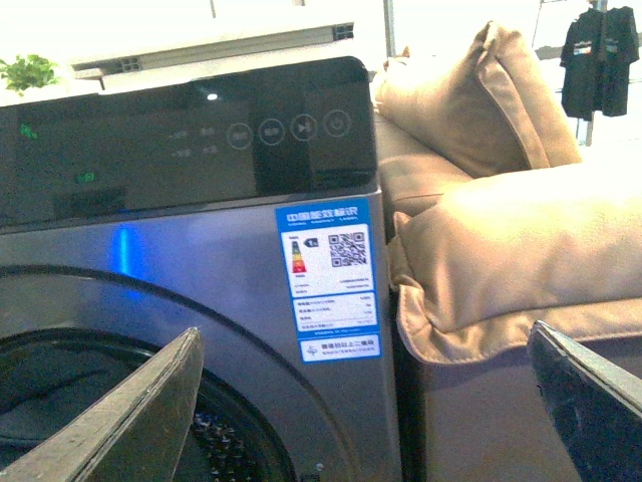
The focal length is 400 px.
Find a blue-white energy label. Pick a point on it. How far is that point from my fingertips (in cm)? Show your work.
Where the fingertips would meet: pixel (352, 335), depth ≈ 10.0 cm
Blue-white energy label: pixel (331, 282), depth ≈ 31.0 cm
Forward = object depth - fingertip depth = 31.0 - 10.0 = 21.0 cm
Right of the fingertips ≈ 0.0 cm
Down from the fingertips ≈ 0.6 cm
Total distance = √(forward² + right² + down²) = √(21.0² + 0.0² + 0.6²) = 21.0 cm
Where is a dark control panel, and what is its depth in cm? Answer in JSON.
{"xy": [182, 132], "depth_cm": 27.4}
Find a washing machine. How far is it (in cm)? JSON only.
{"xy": [202, 272], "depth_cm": 31.0}
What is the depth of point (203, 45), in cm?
72.6
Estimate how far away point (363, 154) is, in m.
0.275
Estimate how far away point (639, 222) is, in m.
0.323
